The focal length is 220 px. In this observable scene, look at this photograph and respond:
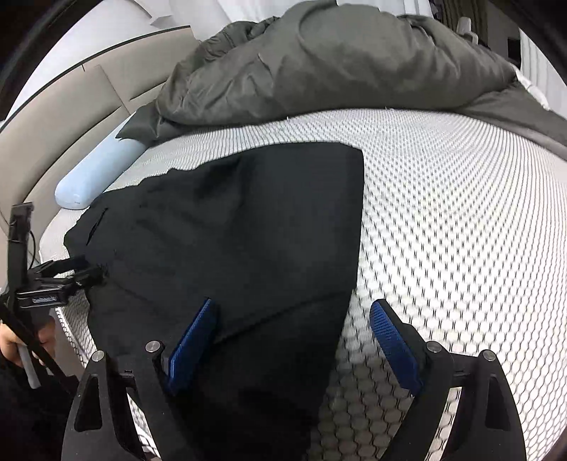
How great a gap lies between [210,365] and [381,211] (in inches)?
6.71

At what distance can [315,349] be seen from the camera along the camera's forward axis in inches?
4.19

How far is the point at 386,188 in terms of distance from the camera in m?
0.196

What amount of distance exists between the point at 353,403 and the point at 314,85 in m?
0.476

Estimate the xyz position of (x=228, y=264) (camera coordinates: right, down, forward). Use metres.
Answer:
(-0.043, 0.014, 0.141)

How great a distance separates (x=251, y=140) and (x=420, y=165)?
29.3cm

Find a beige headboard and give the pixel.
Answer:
(71,106)

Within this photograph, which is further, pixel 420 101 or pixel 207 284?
pixel 420 101

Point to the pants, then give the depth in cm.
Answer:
(230, 231), 16.1 cm

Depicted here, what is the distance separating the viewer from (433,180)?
0.625 ft

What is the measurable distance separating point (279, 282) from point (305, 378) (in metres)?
0.057

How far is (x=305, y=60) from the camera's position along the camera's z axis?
0.321m

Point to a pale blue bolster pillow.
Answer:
[99,170]

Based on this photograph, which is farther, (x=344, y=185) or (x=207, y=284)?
(x=344, y=185)

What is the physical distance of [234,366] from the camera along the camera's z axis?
94 millimetres

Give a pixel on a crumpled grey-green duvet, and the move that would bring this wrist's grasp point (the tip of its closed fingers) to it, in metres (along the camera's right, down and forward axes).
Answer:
(337, 60), offset (0.083, -0.382, 0.171)

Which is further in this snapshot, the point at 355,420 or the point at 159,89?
the point at 159,89

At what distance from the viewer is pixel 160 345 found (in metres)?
0.066

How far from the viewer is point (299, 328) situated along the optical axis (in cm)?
11.0

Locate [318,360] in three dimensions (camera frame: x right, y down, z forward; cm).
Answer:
(1.4, 6.2, 10.4)

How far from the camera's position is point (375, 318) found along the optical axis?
0.108 metres
